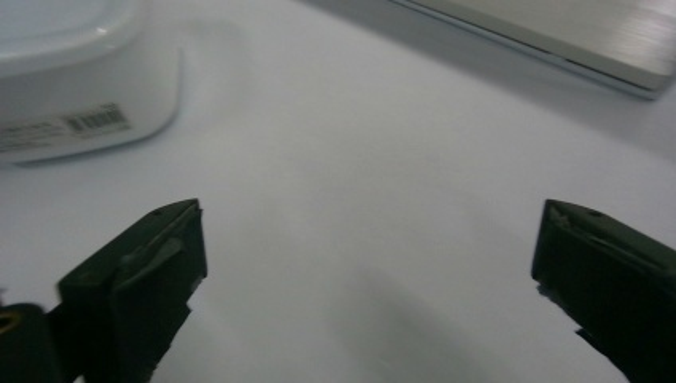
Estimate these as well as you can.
What is the depth value of the spot at pixel [565, 195] (inches)? Leave out the unit.
Answer:
6.5
Give me the range from the camera to the spot at pixel [600, 241]. Report lengths in inches. Leave out the unit.
Answer:
2.8
does the spot at pixel [550, 227] sit closer to the lens than the spot at pixel [652, 75] does
True or false?
Answer:
true
